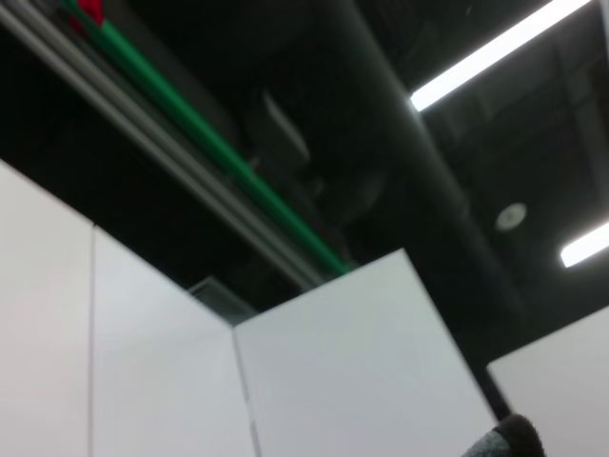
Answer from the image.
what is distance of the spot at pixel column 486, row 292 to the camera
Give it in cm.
299.8 cm
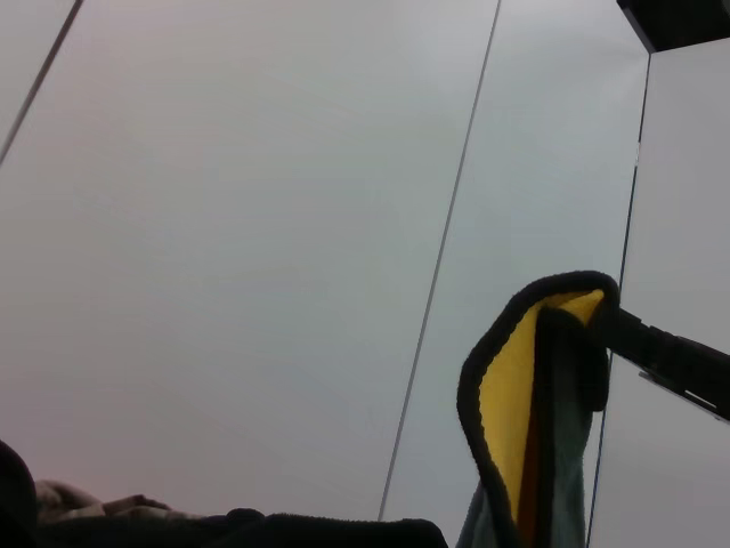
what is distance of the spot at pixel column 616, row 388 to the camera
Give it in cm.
88.2 cm
